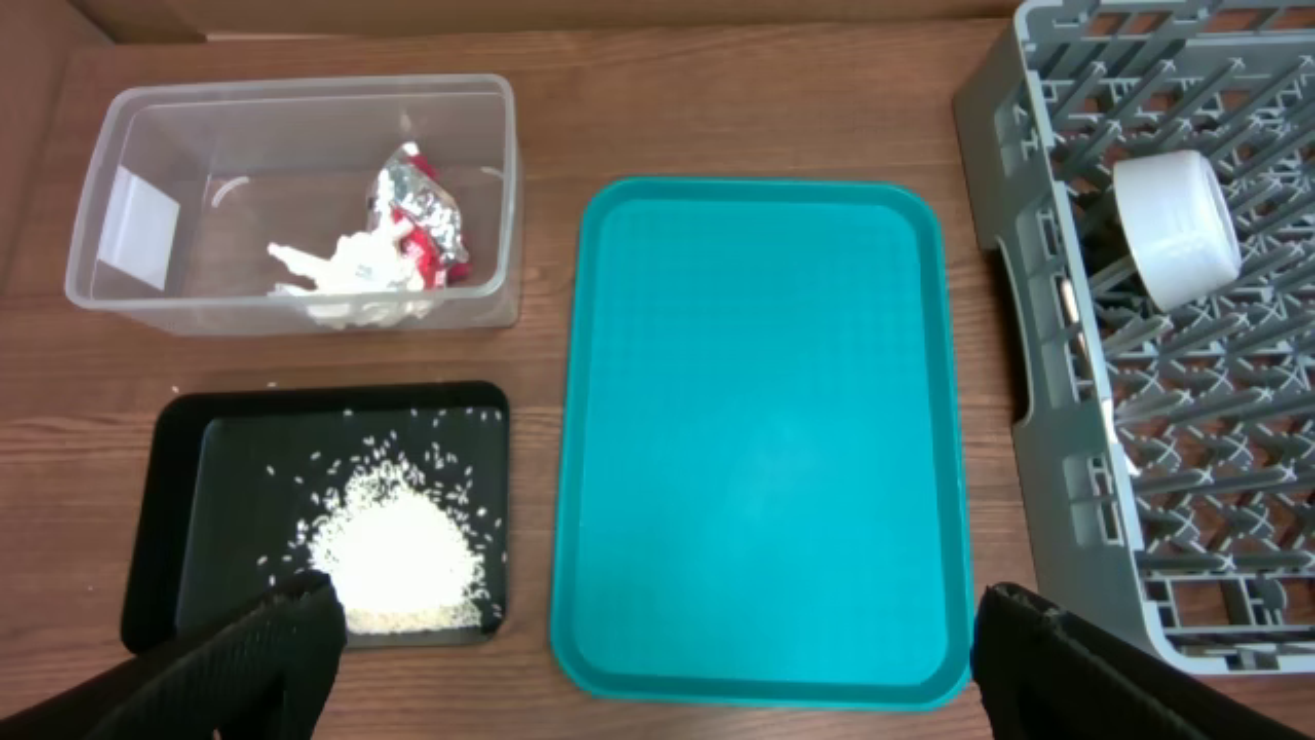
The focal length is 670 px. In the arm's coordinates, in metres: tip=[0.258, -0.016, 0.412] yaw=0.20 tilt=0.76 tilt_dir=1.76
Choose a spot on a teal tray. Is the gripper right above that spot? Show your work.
Teal tray: at (761, 572)
Going straight down, the gripper lands at: (652, 585)
Offset right in the image ≈ 0.082 m
Offset up in the image ≈ 0.010 m
Image right, in the arm's axes = (cos(yaw), sin(yaw)) = (cos(0.20), sin(0.20)) = (0.980, 0.199)
Image up, in the arm's axes = (-sin(yaw), cos(yaw)) = (-0.199, 0.980)
Move = offset right × image right + offset up × image up = 0.082 × (0.980, 0.199) + 0.010 × (-0.199, 0.980) = (0.078, 0.026) m
New position = tip + move = (0.258, -0.016) + (0.078, 0.026) = (0.336, 0.010) m
Distance to move = √(0.078² + 0.026²) = 0.082 m
Lined up (within 0.02 m)? 0.082 ≥ 0.02, so no
